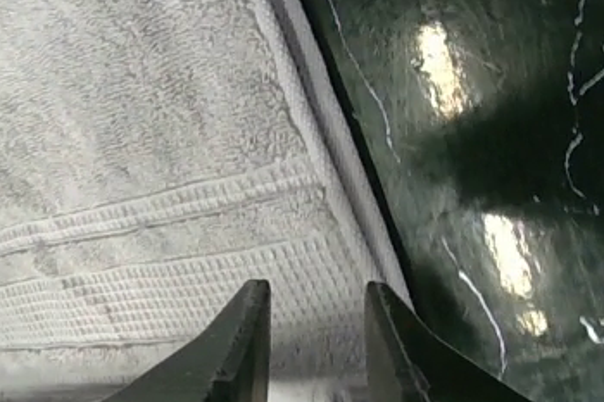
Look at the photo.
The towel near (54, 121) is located 0.134 m from the end effector's fingertips.
